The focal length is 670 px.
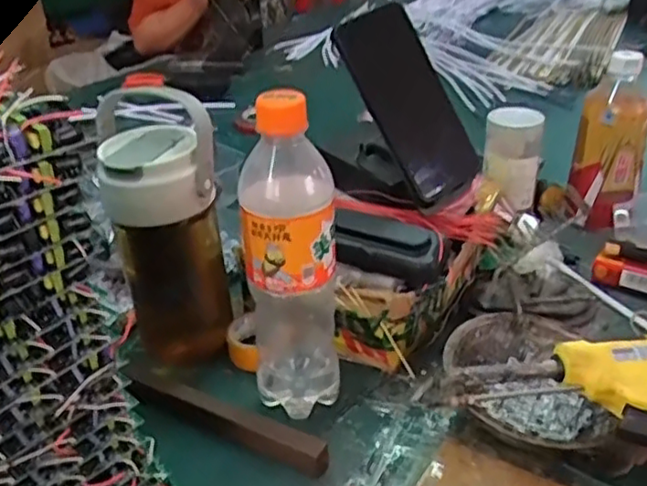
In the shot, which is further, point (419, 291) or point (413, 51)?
point (413, 51)

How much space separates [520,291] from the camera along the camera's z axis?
24.36 inches

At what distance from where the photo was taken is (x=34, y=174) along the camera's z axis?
0.31 metres

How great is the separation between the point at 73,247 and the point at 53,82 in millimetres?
2181

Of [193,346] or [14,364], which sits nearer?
[14,364]

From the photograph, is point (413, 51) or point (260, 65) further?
point (260, 65)

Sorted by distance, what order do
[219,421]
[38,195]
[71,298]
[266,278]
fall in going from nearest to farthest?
[38,195] < [71,298] < [266,278] < [219,421]

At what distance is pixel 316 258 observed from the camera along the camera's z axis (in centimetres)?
43.3

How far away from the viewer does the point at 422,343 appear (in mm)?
569

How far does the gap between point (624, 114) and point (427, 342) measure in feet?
1.11

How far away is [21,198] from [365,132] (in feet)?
1.25

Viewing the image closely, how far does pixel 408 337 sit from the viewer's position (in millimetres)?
542

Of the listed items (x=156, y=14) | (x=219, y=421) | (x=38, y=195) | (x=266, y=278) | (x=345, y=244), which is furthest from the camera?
(x=156, y=14)

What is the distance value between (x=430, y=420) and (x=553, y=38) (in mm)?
1191

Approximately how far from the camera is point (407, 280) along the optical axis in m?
0.54

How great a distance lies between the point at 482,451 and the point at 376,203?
0.24 metres

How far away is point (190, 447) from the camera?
1.573 feet

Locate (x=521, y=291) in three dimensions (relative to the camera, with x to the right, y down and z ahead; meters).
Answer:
(0.183, 0.045, 0.618)

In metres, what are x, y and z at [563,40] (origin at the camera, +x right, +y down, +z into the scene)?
(0.511, -0.431, 1.428)

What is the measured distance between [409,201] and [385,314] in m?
0.11

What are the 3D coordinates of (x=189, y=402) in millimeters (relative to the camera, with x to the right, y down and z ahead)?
(-99, 118, 498)

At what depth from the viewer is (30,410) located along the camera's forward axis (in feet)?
1.16

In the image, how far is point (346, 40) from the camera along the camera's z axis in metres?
0.54
